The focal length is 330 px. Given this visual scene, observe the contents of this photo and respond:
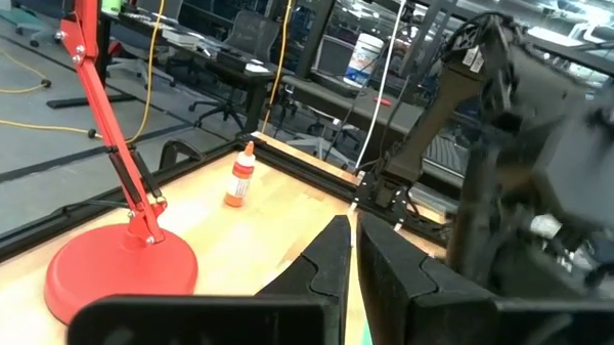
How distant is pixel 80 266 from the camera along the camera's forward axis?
1.138 feet

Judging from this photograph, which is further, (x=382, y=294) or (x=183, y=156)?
(x=183, y=156)

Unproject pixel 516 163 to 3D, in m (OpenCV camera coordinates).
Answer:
(0.148, -0.006, 0.228)

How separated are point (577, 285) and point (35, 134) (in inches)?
109.44

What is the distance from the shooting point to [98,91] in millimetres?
376

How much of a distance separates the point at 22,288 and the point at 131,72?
12.841 ft

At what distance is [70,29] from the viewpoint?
0.369 metres

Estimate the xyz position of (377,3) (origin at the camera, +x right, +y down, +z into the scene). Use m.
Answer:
(0.283, -0.680, 1.320)

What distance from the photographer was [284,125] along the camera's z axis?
354.5 cm

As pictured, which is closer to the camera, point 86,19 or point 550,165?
point 550,165

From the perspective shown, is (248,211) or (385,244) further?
(248,211)

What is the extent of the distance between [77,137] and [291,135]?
6.100 ft

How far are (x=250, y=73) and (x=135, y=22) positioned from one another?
34.50 inches

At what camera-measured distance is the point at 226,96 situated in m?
3.619

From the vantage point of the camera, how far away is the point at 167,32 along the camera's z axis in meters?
2.195

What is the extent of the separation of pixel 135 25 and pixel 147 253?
236.1 cm

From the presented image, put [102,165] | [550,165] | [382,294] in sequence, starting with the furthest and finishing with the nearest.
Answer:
[102,165], [550,165], [382,294]

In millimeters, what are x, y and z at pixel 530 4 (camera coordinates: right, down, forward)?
(2111, -1584, 3027)

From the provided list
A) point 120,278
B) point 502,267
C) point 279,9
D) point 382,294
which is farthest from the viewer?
point 279,9

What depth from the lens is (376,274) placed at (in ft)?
0.247

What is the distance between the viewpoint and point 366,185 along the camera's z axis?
774 millimetres

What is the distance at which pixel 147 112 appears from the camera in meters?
3.059

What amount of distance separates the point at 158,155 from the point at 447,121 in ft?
7.579
